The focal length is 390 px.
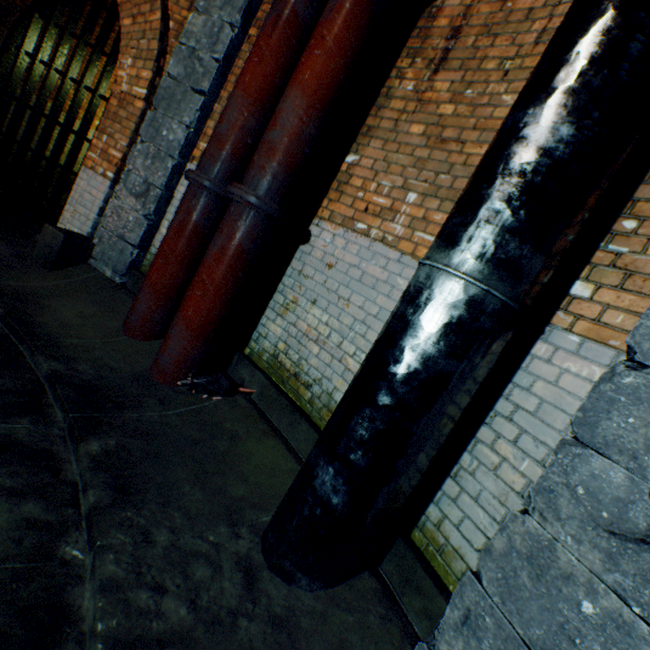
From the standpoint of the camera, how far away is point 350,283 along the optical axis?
3337 mm

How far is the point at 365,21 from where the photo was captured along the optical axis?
3.17 meters

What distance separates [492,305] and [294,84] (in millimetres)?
2589

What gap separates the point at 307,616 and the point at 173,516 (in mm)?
944

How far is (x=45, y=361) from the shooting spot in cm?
314

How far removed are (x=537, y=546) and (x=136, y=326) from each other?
3863 millimetres

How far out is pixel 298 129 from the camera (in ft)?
10.7

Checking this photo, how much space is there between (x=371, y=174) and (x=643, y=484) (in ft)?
9.81

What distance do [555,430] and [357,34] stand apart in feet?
10.5

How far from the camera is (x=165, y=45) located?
4958 millimetres

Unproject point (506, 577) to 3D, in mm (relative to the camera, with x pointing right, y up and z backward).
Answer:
(764, -1068, -1560)

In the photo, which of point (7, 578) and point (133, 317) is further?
point (133, 317)

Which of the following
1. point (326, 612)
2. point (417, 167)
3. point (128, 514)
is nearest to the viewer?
point (326, 612)

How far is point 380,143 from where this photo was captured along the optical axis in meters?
3.54

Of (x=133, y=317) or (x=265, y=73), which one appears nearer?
(x=265, y=73)

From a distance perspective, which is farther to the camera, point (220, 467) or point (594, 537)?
point (220, 467)

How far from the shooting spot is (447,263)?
1.90m

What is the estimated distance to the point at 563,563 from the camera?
142cm

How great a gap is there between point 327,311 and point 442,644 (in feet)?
7.90

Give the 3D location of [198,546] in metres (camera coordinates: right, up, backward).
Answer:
(-0.70, -1.23, -2.11)

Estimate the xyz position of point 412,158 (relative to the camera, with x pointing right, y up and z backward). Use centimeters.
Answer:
(72, 136, -326)

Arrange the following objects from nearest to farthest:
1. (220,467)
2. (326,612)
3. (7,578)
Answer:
(7,578) < (326,612) < (220,467)

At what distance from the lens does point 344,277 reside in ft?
11.2
